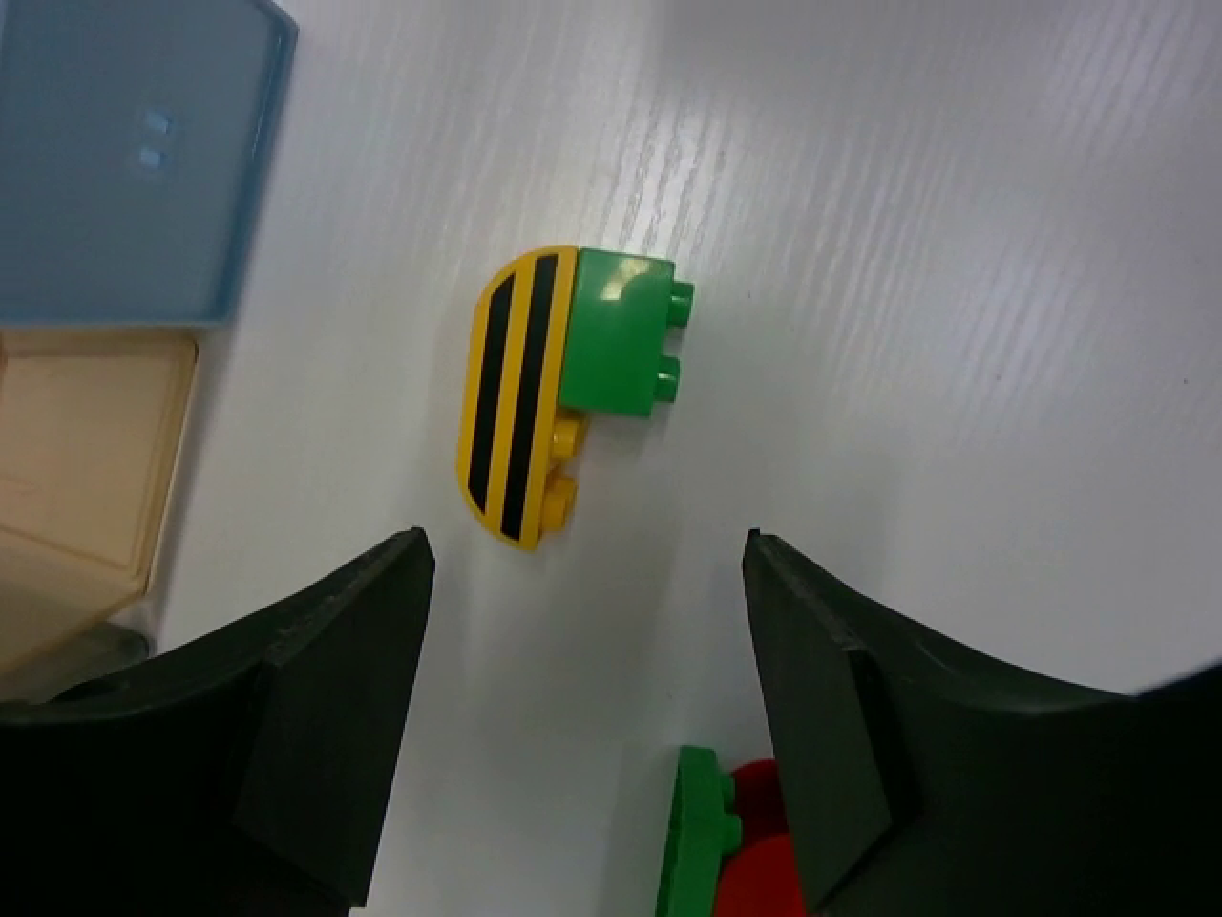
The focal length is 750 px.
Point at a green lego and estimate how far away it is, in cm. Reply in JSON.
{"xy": [625, 329], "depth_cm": 14.9}
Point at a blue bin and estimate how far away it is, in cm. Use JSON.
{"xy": [126, 153], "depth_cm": 13.5}
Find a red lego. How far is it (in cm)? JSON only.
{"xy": [755, 851], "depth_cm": 16.6}
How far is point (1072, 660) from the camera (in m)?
0.186
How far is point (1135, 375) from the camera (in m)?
0.174
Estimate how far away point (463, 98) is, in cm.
17.2
